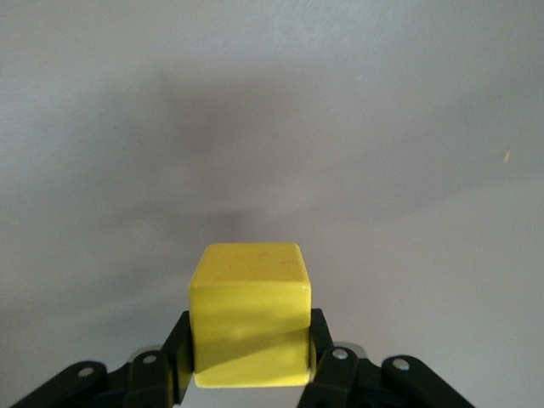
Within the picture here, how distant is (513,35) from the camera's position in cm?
20.8

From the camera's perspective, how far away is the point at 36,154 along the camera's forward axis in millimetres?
233

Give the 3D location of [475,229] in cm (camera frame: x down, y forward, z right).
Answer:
(2.0, 26.7, 16.5)

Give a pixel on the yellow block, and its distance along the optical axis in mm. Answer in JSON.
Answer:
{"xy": [250, 326], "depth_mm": 135}

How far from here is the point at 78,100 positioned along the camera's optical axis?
0.716ft

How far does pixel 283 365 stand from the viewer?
13.8 cm

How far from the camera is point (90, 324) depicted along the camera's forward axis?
300 mm

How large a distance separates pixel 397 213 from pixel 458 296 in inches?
4.29

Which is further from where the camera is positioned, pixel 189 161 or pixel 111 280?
pixel 111 280

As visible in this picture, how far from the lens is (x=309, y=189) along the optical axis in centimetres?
24.9

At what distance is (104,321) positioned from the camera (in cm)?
29.9

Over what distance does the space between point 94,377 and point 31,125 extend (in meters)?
0.198

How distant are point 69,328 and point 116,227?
12.4 cm

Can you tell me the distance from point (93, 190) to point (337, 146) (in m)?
0.183

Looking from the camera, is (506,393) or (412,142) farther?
(506,393)

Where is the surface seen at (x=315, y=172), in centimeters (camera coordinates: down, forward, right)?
(-2.5, 24.3, 3.1)

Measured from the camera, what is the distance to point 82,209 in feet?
0.827

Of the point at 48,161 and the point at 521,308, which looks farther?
the point at 521,308
